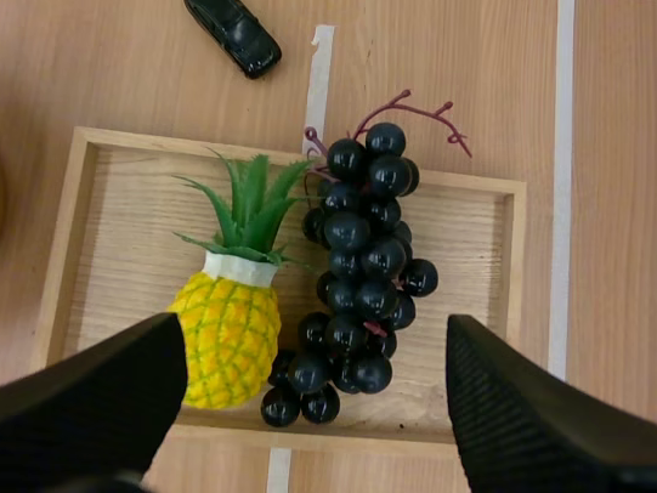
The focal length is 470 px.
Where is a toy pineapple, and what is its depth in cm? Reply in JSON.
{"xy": [226, 307], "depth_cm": 21.8}
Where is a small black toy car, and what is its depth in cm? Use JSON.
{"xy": [213, 4], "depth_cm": 27.9}
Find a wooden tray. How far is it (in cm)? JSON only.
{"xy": [118, 267], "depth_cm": 26.8}
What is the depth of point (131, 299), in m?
0.267
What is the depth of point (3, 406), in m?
0.066
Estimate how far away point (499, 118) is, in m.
0.310
